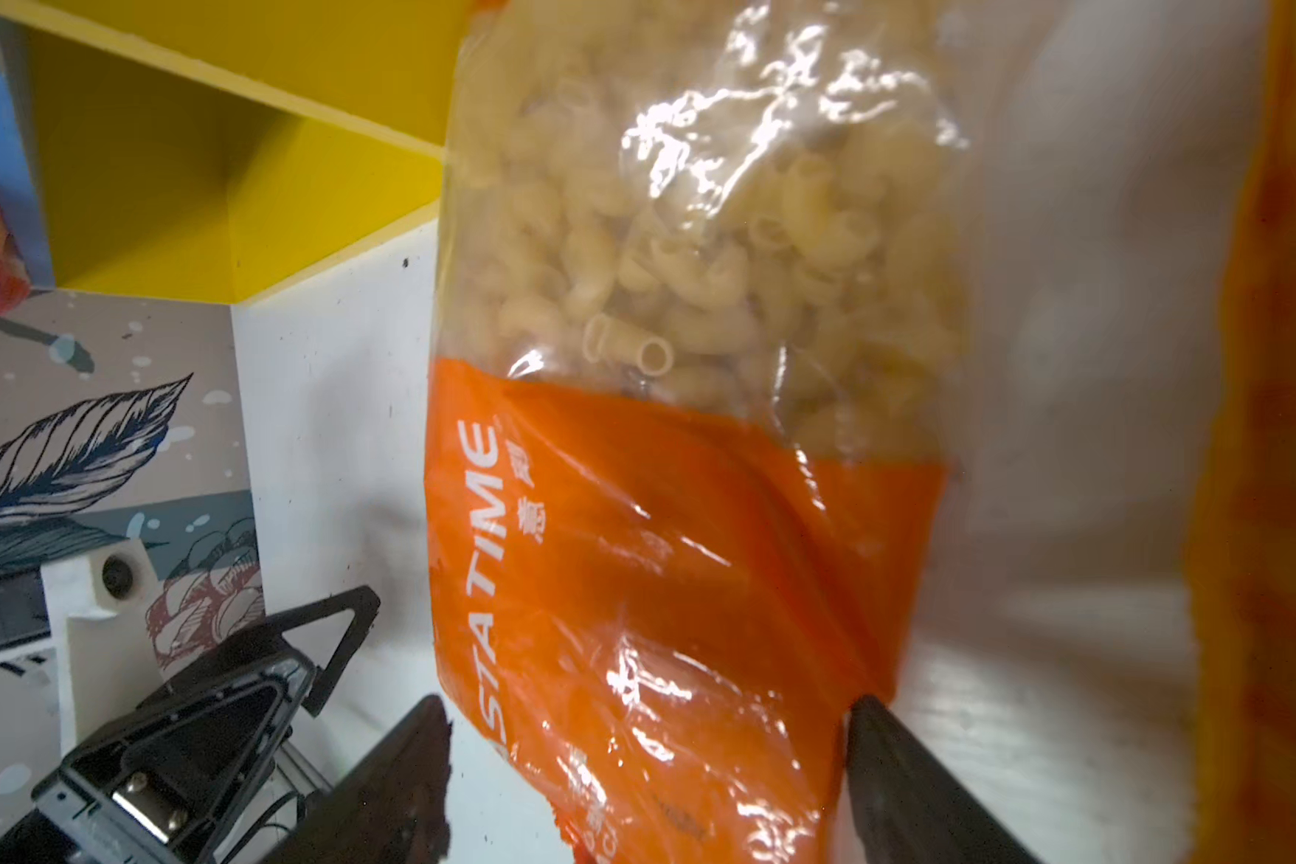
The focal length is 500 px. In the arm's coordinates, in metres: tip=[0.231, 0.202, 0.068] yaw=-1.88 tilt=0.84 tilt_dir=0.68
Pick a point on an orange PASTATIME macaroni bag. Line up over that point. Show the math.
Orange PASTATIME macaroni bag: pixel (635, 537)
Where the gripper would land: (688, 690)
Offset right in the picture ≈ -0.013 m
Offset up in the picture ≈ 0.028 m
Picture right, in the arm's axes = (cos(yaw), sin(yaw)) = (cos(-1.88), sin(-1.88)) = (-0.304, -0.953)
Picture up, in the arm's axes = (-sin(yaw), cos(yaw)) = (0.953, -0.304)
Move = offset right · picture right + offset up · picture up = -0.013 · (-0.304, -0.953) + 0.028 · (0.953, -0.304) = (0.031, 0.004) m
Target = tip + move = (0.231, 0.202) + (0.031, 0.004) = (0.262, 0.206) m
Distance to move = √(0.031² + 0.004²) = 0.031 m
Lined up to begin with (within 0.02 m)? 0.031 ≥ 0.02, so no
